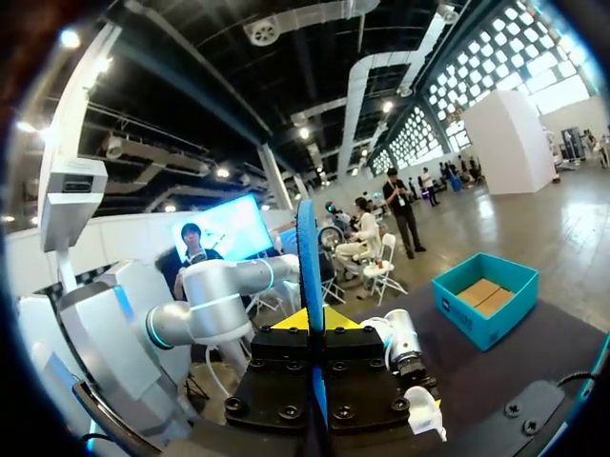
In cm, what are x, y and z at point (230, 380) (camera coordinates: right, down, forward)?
(-101.8, 168.9, 169.5)

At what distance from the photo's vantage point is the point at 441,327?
1.977 feet

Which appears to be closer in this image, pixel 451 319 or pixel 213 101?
pixel 451 319

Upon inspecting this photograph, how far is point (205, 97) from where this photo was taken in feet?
9.573

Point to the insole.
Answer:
[307, 276]

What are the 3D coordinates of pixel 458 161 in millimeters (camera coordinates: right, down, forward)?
(5246, -2723, 5803)

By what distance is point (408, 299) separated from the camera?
2.991ft

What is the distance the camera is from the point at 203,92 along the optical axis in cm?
282.0

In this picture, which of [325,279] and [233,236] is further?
[325,279]

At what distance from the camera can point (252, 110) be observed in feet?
13.845

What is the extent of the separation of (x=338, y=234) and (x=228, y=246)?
2.020 meters

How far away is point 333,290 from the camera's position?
10.534ft

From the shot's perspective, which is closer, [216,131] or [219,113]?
[219,113]

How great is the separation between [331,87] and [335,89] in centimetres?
20.2

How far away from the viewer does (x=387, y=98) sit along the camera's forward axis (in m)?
5.438

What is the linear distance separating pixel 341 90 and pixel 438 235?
15.314ft

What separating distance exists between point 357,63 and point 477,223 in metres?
4.462

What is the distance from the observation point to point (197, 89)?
2.623 m
